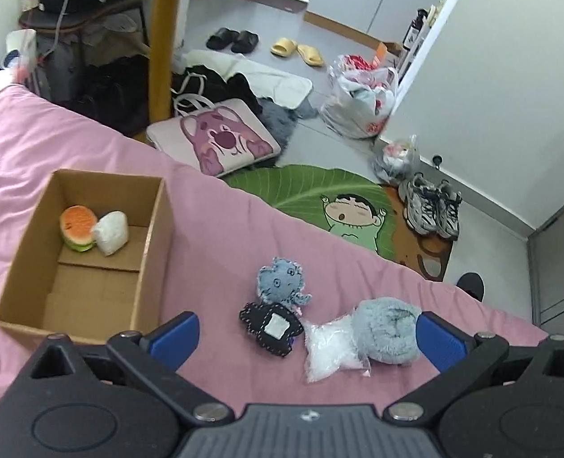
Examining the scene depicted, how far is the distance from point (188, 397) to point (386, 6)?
94.64 inches

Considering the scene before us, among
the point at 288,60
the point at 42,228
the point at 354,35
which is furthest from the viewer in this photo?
the point at 354,35

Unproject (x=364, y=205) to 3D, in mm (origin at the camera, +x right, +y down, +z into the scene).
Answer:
(288, -82, 1147)

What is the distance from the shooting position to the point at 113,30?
1.132m

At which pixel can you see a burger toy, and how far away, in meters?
(78, 228), 0.354 meters

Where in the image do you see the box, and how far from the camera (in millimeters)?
(154, 246), 317 millimeters

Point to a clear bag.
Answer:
[335,350]

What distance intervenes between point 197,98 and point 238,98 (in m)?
0.170

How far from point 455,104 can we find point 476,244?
1.878 feet

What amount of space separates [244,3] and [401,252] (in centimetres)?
215.8

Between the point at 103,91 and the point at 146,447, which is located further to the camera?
the point at 103,91

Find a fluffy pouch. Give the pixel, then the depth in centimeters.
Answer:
(386, 329), 34.1 centimeters

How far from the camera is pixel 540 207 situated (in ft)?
3.836

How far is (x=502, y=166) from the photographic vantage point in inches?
44.92

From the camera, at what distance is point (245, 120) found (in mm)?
1115

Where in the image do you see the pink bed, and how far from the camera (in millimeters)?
[65,147], 446 millimeters

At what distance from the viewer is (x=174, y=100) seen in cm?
109.3

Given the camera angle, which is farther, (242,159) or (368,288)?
(242,159)

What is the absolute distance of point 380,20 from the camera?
1879 mm

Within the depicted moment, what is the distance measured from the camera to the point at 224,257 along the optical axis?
0.411m

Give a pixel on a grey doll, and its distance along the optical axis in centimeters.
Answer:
(280,281), 36.9 centimeters

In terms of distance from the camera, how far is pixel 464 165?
1.229 metres

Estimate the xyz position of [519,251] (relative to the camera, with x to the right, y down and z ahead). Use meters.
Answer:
(1.090, 0.098, 1.254)
